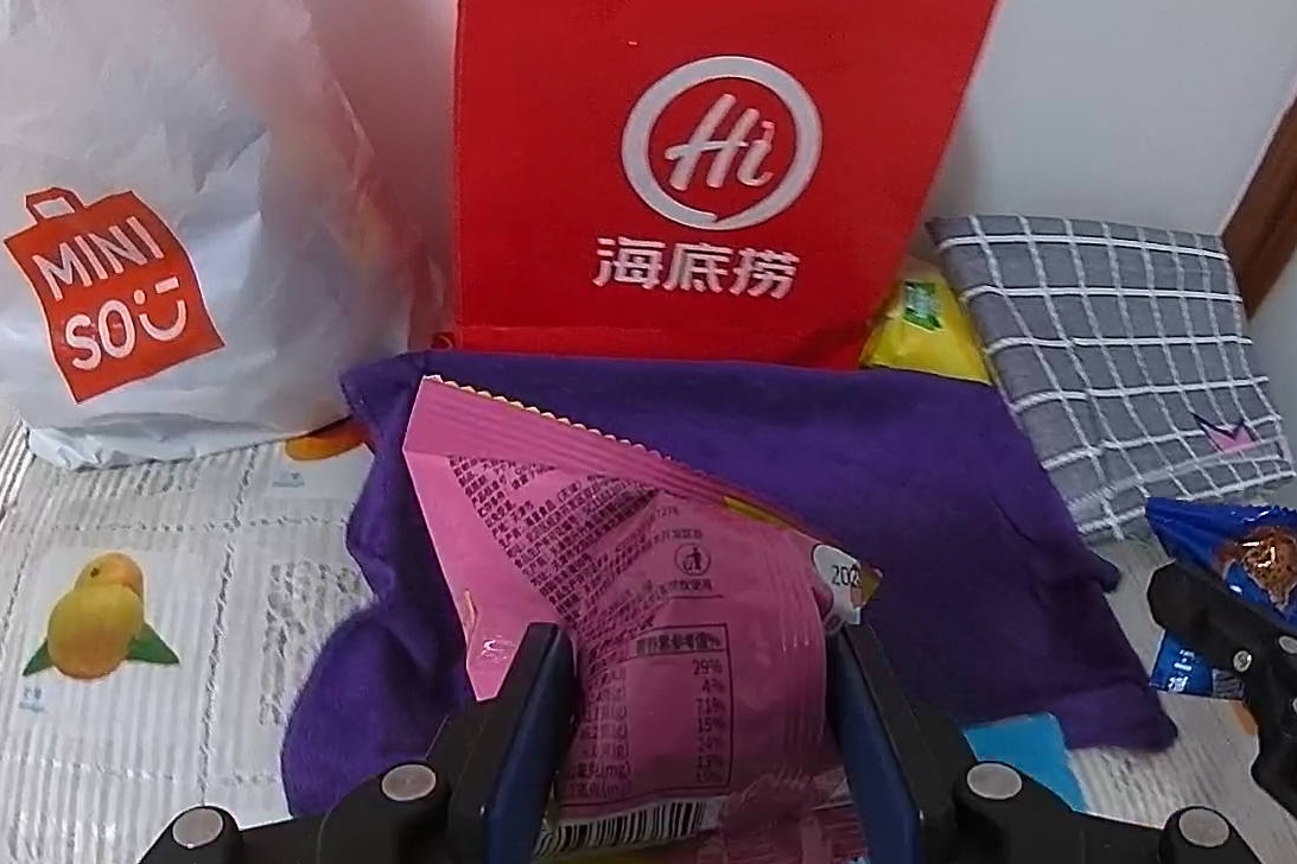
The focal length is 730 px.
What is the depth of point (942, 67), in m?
0.28
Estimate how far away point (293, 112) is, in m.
0.23
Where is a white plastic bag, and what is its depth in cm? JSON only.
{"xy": [140, 203], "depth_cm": 19.8}
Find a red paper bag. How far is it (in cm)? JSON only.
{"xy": [707, 80], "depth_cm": 26.5}
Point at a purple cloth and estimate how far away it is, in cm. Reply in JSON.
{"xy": [991, 616], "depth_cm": 33.7}
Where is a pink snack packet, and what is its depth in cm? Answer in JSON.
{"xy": [694, 605], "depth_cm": 10.9}
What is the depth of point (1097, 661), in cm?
30.1
